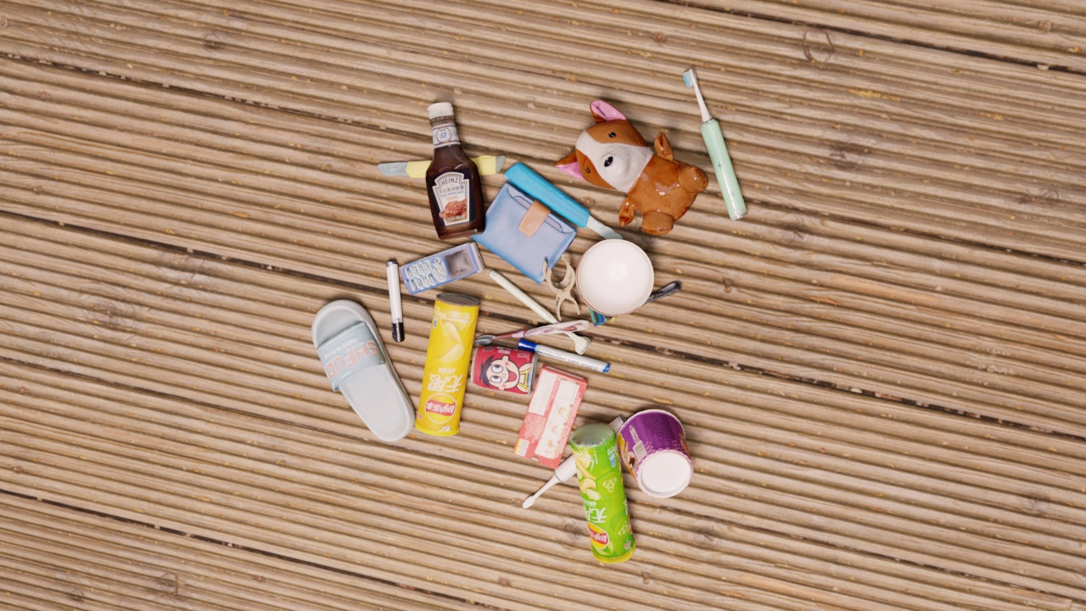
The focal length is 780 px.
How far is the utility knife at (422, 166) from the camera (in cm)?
116.8
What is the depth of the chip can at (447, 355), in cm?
120.3
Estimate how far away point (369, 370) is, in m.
1.185
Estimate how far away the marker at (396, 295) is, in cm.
122.0
